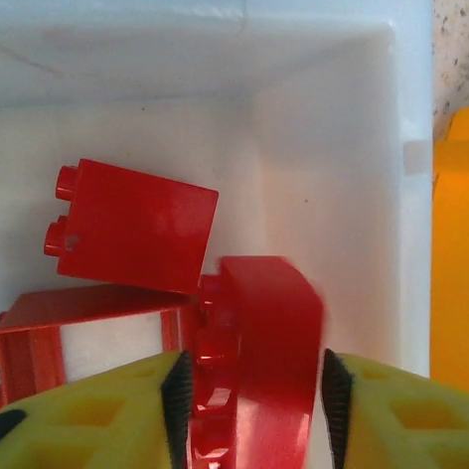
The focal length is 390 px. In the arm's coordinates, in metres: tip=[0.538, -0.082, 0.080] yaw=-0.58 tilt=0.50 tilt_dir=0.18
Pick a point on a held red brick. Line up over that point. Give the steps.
Held red brick: at (268, 309)
Where the gripper would land: (257, 372)
Error right in the picture ≈ 0.003 m
Error up in the picture ≈ 0.016 m
Picture right, in the arm's axes = (cos(yaw), sin(yaw)) = (cos(-0.58), sin(-0.58)) = (0.836, -0.548)
Picture up, in the arm's axes = (-sin(yaw), cos(yaw)) = (0.548, 0.836)
Move = error right · picture right + error up · picture up = 0.003 · (0.836, -0.548) + 0.016 · (0.548, 0.836) = (0.011, 0.012) m
Goal = tip + move = (0.538, -0.082) + (0.011, 0.012) = (0.549, -0.070) m
Distance to move = √(0.011² + 0.012²) = 0.016 m
Lined up before moving (within 0.02 m)? 0.016 < 0.02, so yes
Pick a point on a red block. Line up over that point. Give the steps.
Red block: at (133, 227)
Where the gripper would land: (257, 372)
Error right in the picture ≈ -0.026 m
Error up in the picture ≈ 0.033 m
Picture right, in the arm's axes = (cos(yaw), sin(yaw)) = (cos(-0.58), sin(-0.58)) = (0.836, -0.548)
Picture up, in the arm's axes = (-sin(yaw), cos(yaw)) = (0.548, 0.836)
Move = error right · picture right + error up · picture up = -0.026 · (0.836, -0.548) + 0.033 · (0.548, 0.836) = (-0.004, 0.042) m
Goal = tip + move = (0.538, -0.082) + (-0.004, 0.042) = (0.534, -0.040) m
Distance to move = √((-0.004)² + 0.042²) = 0.042 m
Lined up before moving (within 0.02 m)? 0.042 ≥ 0.02, so no
